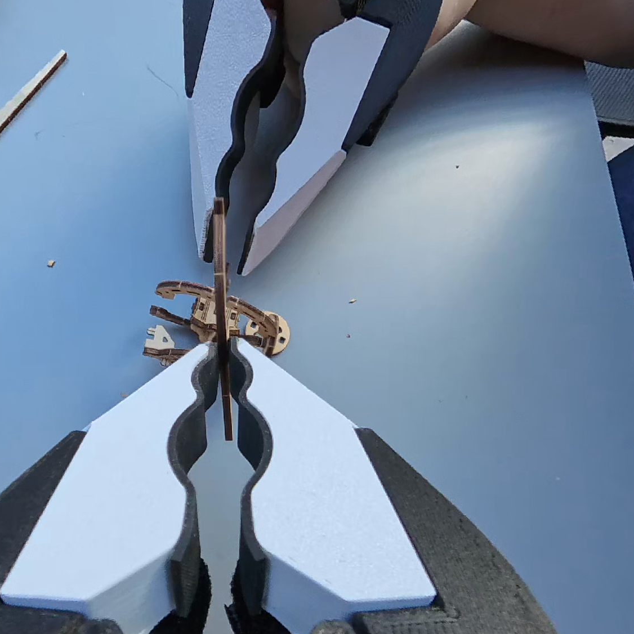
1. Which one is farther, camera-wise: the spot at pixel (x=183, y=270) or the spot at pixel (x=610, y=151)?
the spot at pixel (x=610, y=151)
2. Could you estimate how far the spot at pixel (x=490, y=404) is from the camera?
9.7 inches
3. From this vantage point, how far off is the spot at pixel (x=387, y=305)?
9.8 inches
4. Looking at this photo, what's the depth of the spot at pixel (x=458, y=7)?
9.5 inches
